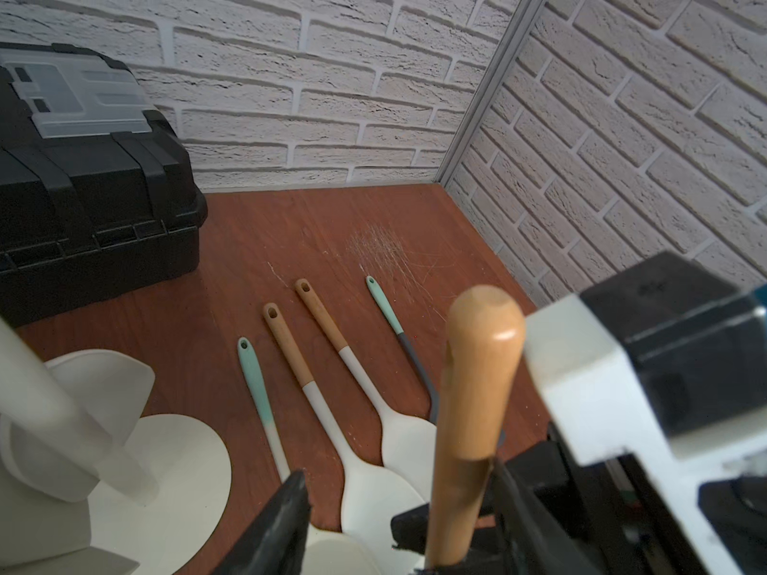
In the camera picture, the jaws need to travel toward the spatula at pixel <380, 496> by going down.
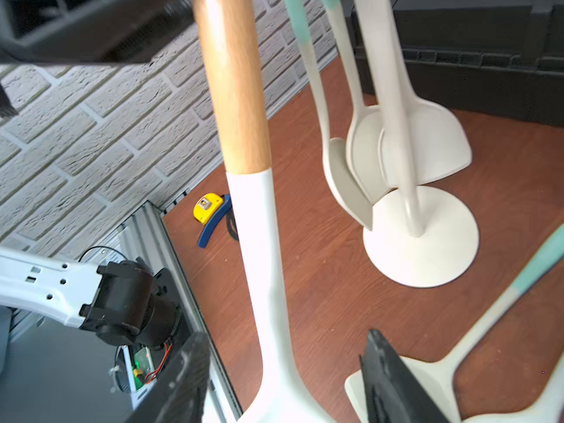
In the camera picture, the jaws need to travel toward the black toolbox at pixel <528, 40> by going up.
